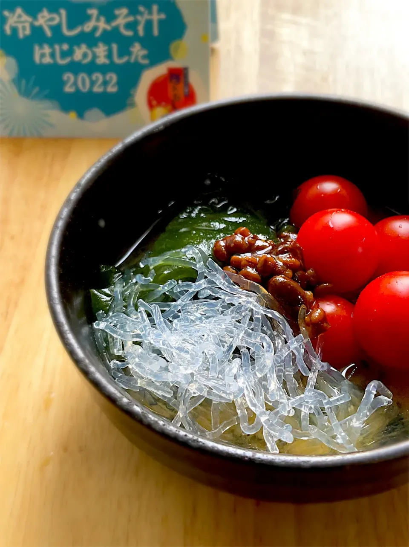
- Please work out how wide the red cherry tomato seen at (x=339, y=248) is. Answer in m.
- Approx. 0.026 m.
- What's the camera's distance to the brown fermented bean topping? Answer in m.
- Approx. 0.241 m.
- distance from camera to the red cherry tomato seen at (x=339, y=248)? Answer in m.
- Approx. 0.239 m.
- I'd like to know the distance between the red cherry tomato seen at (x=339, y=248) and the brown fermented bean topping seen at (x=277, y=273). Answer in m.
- Approx. 0.020 m.
